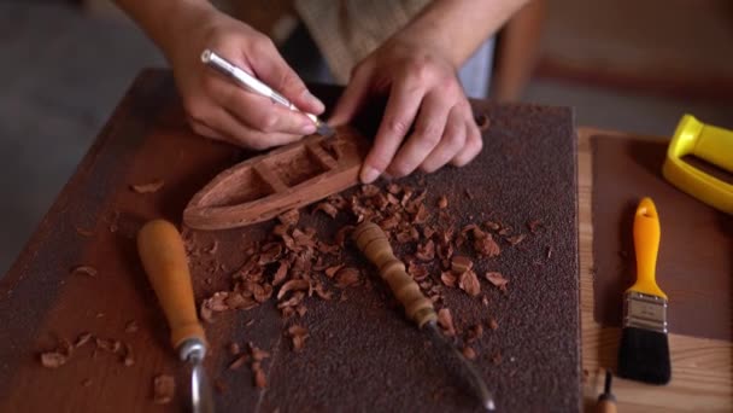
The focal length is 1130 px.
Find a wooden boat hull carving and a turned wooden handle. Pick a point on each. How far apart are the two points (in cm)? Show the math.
Wooden boat hull carving: pixel (277, 182), depth ≈ 104.7 cm
Turned wooden handle: pixel (170, 278), depth ≈ 97.0 cm
Offset across the image ≈ 12.0 cm
Depth offset = 104.7 − 97.0 = 7.7 cm
Straight-line distance = √(offset across the image² + depth offset²) = √(12.0² + 7.7²) = 14.3 cm
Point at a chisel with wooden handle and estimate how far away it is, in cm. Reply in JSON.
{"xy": [414, 301], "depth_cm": 95.5}
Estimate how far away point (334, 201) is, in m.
1.07
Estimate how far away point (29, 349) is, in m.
0.96
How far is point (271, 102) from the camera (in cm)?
105.2
